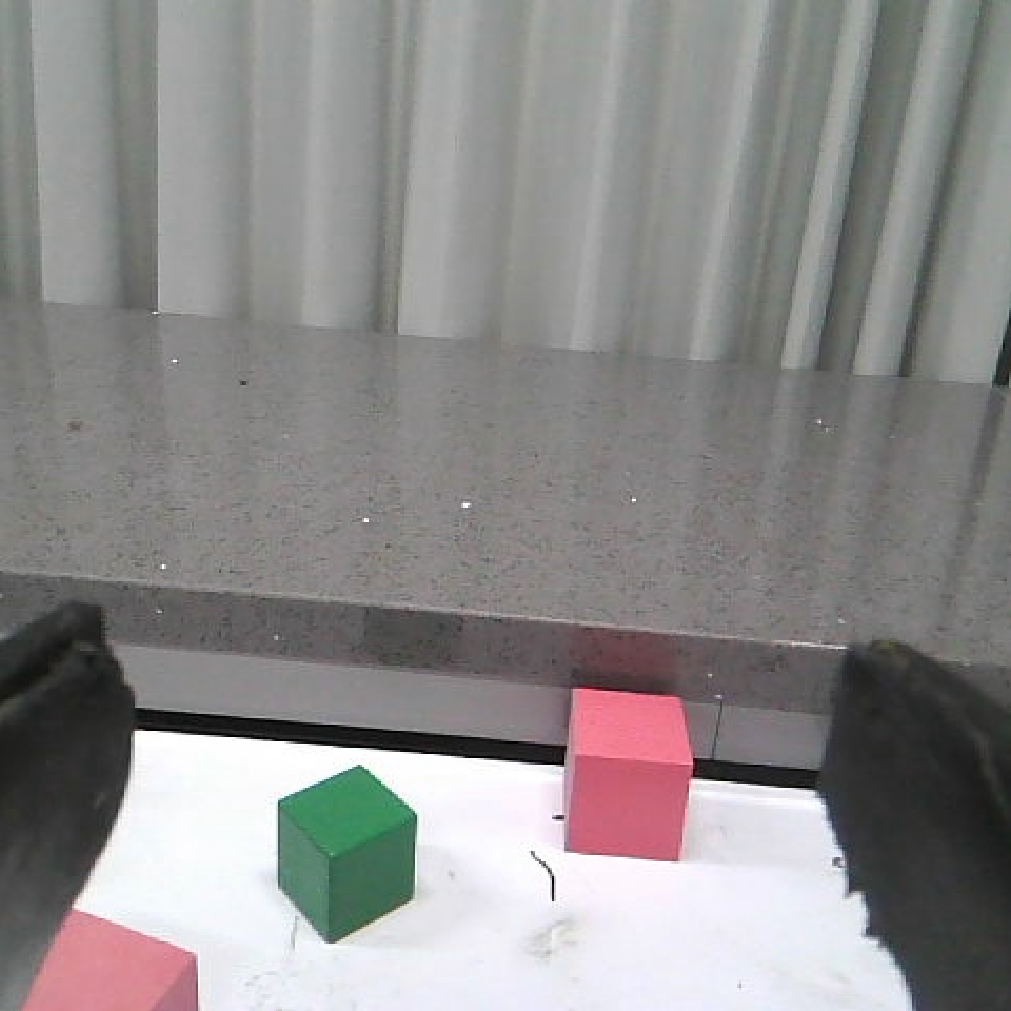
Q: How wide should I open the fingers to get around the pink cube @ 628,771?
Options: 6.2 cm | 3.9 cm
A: 6.2 cm
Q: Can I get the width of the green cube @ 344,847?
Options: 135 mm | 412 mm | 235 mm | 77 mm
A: 77 mm
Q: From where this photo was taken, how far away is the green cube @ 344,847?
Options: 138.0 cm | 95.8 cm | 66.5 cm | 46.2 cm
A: 46.2 cm
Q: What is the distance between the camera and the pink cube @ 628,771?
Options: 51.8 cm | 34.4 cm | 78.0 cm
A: 51.8 cm
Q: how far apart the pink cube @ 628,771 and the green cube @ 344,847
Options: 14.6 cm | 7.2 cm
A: 14.6 cm
